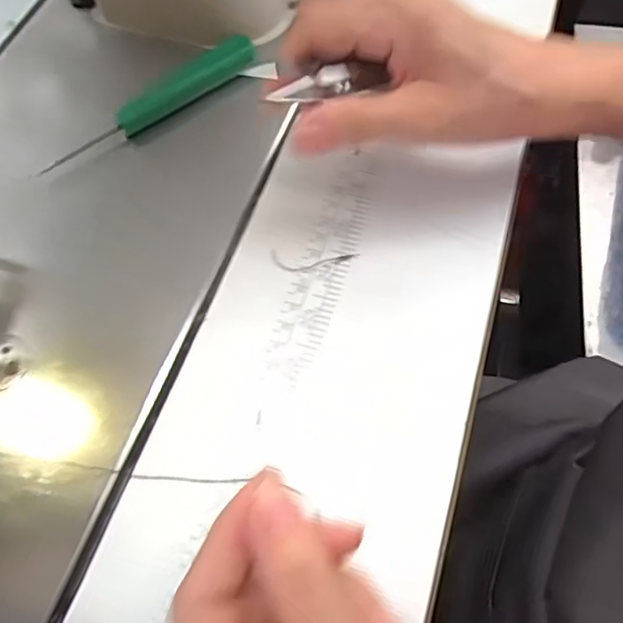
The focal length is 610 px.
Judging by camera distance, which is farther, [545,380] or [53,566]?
[545,380]

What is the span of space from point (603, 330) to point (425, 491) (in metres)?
0.388

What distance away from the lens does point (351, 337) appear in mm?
265

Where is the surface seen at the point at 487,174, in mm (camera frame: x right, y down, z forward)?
(86, -67, 298)

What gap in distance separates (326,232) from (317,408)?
3.46 inches

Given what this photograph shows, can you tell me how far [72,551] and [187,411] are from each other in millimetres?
67

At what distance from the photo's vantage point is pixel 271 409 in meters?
0.247

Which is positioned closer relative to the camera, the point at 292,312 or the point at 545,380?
the point at 292,312

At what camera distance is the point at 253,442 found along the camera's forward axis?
241 mm

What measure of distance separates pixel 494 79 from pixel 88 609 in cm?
24.8

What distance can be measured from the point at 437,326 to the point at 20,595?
195 millimetres

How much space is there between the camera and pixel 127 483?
0.235 meters

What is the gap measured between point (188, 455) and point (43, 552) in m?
0.064

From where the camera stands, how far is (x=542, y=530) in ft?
1.086

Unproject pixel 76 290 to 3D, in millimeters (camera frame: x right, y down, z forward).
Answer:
(-132, -12, 340)

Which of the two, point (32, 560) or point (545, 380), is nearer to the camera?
point (32, 560)

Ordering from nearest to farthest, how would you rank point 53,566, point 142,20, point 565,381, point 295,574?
1. point 295,574
2. point 53,566
3. point 142,20
4. point 565,381

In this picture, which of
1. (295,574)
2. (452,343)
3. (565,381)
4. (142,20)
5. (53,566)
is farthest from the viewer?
(565,381)

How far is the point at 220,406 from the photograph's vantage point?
0.814 feet

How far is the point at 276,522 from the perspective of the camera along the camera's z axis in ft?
0.544

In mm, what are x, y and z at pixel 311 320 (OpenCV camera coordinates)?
(0, 4, 266)

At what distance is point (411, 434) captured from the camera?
24.5 centimetres

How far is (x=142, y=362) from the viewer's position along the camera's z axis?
1.173ft
